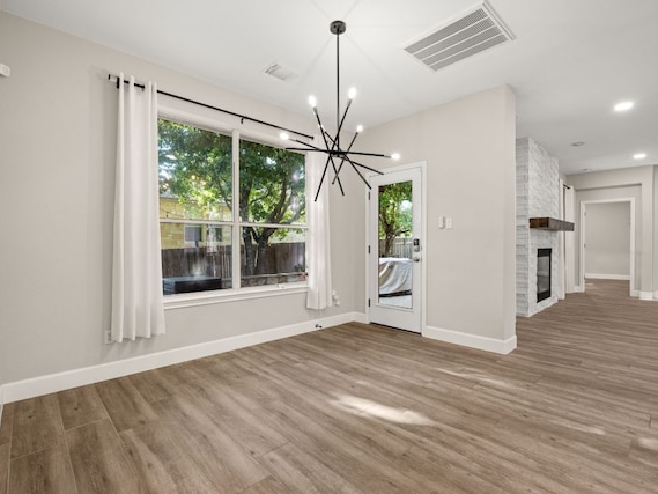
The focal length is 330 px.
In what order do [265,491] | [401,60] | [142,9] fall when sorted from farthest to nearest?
[401,60] > [142,9] > [265,491]

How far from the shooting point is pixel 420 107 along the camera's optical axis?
4.10 m

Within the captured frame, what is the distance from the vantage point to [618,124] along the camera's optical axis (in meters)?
4.70

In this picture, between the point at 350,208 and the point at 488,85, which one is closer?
the point at 488,85

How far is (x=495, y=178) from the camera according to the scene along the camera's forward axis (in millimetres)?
3577

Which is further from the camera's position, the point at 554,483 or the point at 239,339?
the point at 239,339

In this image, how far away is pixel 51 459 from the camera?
69.5 inches

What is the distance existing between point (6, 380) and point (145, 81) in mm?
2669

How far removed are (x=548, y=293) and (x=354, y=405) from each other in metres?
5.55

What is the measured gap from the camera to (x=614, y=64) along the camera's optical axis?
3.13 meters

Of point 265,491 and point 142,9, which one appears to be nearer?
point 265,491

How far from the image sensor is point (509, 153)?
140 inches

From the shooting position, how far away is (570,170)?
766cm

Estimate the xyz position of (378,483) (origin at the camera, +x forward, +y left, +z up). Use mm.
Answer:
(1604, -243, -1154)

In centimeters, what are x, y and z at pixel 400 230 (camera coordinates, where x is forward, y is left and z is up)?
(447, -98, 22)

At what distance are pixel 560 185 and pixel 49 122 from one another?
28.2 feet

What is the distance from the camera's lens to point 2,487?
155 cm

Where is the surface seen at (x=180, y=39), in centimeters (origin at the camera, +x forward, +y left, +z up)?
(276, 125, 175)

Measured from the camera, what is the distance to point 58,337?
2.58 meters

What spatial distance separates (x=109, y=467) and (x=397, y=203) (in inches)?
154

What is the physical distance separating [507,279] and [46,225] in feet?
14.1

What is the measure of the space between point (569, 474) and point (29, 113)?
4.20m

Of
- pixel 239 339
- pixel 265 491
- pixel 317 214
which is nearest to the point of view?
pixel 265 491
